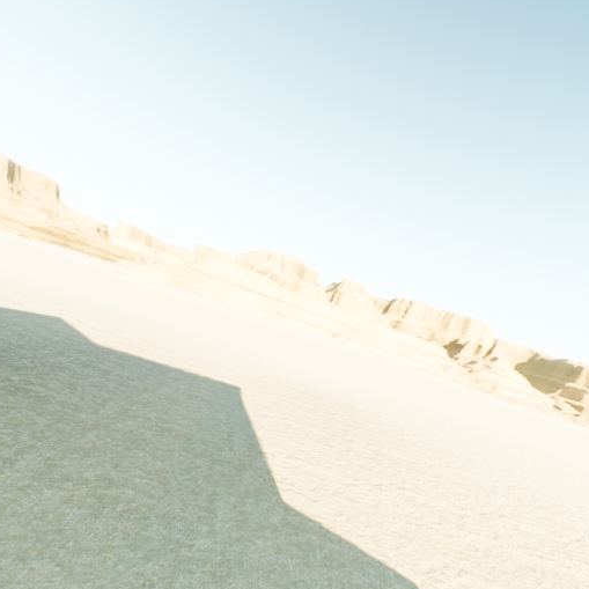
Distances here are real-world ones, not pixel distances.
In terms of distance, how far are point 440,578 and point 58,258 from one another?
68.1 m

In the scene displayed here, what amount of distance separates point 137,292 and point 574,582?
48993 mm

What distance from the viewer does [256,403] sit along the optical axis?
15.6 m

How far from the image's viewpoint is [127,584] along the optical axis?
194 inches

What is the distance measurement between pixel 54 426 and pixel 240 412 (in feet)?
20.5

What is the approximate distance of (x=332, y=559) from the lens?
665cm

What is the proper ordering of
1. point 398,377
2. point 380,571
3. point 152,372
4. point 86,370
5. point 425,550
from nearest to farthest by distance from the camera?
1. point 380,571
2. point 425,550
3. point 86,370
4. point 152,372
5. point 398,377

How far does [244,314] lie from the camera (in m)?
70.8

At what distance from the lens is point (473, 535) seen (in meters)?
9.35

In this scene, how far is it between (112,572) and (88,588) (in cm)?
38

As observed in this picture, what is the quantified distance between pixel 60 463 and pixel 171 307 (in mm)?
38229

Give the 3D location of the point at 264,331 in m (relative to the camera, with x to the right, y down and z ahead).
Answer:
(-4.10, 5.72, 53.38)

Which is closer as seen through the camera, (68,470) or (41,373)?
(68,470)

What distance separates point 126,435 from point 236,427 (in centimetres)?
371

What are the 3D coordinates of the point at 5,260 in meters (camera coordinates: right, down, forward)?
(-26.11, -2.71, 36.23)

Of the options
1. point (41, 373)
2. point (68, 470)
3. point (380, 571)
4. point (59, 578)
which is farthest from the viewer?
point (41, 373)

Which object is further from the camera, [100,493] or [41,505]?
[100,493]

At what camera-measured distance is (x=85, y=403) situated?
10.4 metres

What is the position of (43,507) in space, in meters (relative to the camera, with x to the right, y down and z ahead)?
(-3.96, 3.43, 5.98)

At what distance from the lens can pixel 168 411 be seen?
11658 millimetres

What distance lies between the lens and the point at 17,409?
353 inches

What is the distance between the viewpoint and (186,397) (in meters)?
13.5

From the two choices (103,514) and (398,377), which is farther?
(398,377)
